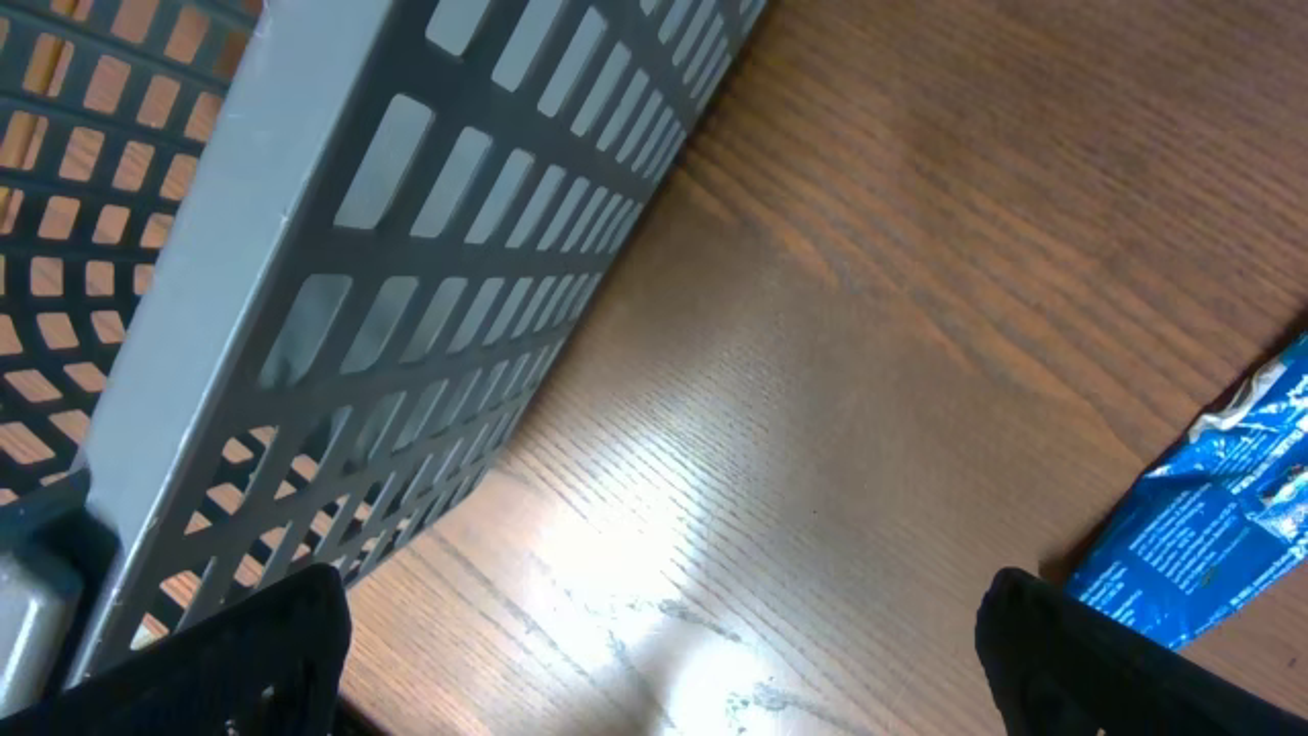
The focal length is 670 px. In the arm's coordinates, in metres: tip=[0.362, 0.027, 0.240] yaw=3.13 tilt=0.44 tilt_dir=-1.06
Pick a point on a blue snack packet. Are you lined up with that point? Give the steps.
Blue snack packet: at (1206, 534)
Spot straight below the gripper: (769, 401)
Error right in the image ≈ 0.185 m
Error up in the image ≈ -0.046 m
Image right, in the arm's axes = (cos(yaw), sin(yaw)) = (cos(3.13), sin(3.13)) = (-1.000, 0.012)
Image up, in the arm's axes = (-sin(yaw), cos(yaw)) = (-0.012, -1.000)
Move = error right * image right + error up * image up = 0.185 * (-1.000, 0.012) + (-0.046) * (-0.012, -1.000) = (-0.184, 0.048) m
Target = tip + move = (0.362, 0.027) + (-0.184, 0.048) = (0.178, 0.075) m
Length of the move = sqrt((-0.184)^2 + 0.048^2) = 0.190 m
Lined up (within 0.02 m)? 0.190 >= 0.02, so no
